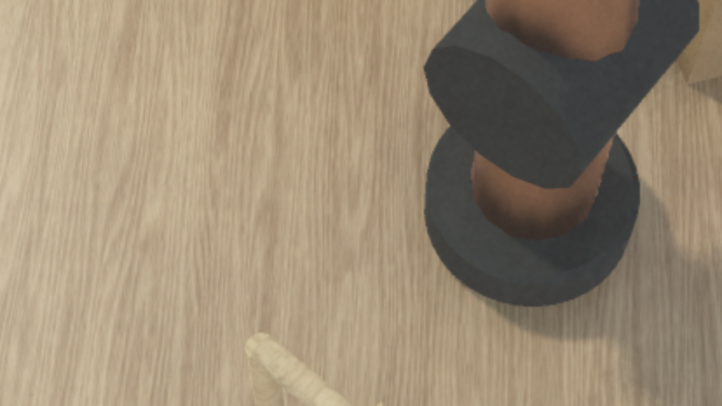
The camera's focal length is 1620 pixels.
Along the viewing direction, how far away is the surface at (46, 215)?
Roughly 84.1 cm
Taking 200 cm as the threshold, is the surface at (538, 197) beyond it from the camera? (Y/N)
N
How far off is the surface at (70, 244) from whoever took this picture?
Roughly 83.4 cm
